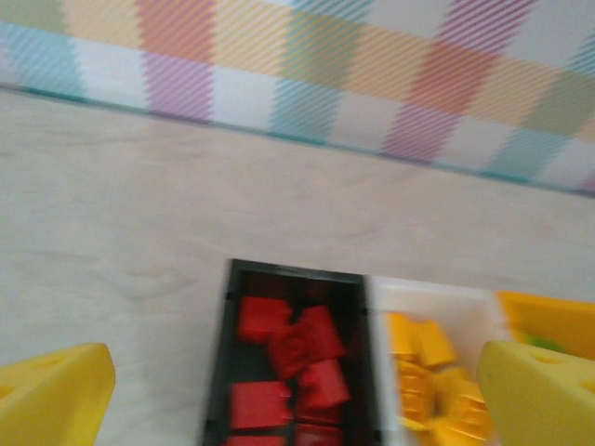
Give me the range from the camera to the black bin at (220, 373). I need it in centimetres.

Around 24.5 cm

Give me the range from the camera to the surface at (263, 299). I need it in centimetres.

Around 33.1 cm

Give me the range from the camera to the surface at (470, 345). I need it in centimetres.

Around 33.6 cm

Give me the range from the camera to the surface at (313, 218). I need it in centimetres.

Around 44.7 cm

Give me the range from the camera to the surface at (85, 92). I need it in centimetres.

Around 50.4 cm

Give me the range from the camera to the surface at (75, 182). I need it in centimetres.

Around 41.2 cm

